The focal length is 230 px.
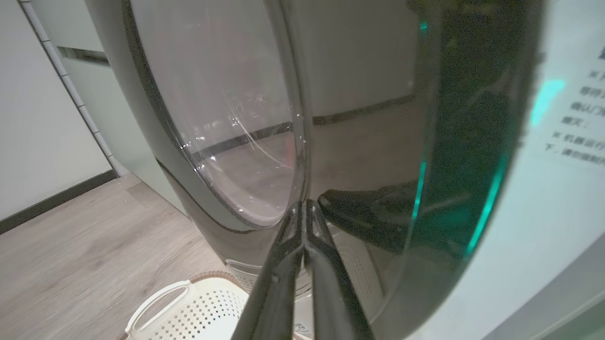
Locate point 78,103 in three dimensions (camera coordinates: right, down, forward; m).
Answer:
(-0.812, -0.247, 0.797)

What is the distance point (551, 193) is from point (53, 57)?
3.793 feet

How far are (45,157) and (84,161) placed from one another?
4.74 inches

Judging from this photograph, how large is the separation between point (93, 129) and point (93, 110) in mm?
195

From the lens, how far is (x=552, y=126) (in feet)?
0.330

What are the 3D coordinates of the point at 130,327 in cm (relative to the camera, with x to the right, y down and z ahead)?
(-27.0, 24.7, 34.8)

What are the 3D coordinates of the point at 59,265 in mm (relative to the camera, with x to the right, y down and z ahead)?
(-722, 283, 646)

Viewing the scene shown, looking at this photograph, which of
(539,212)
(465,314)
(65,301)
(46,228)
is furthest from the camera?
(46,228)

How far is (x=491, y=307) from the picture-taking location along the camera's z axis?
0.170 meters

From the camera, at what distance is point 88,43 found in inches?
17.18

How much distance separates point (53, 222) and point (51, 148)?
27.4 centimetres

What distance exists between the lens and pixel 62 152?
0.836 m

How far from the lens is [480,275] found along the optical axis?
16.2 cm

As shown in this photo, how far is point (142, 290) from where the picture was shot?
578 mm

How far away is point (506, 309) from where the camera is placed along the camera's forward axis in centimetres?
16.3

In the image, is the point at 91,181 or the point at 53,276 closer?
the point at 53,276

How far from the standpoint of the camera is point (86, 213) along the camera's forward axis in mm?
829

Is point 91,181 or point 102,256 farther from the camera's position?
point 91,181

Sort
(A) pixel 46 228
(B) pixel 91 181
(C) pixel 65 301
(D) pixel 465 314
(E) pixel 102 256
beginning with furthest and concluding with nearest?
(B) pixel 91 181 > (A) pixel 46 228 > (E) pixel 102 256 > (C) pixel 65 301 > (D) pixel 465 314

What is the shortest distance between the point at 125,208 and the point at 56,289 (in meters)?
0.316

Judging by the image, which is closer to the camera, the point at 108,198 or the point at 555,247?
the point at 555,247

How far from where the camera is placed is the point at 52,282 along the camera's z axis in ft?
1.969
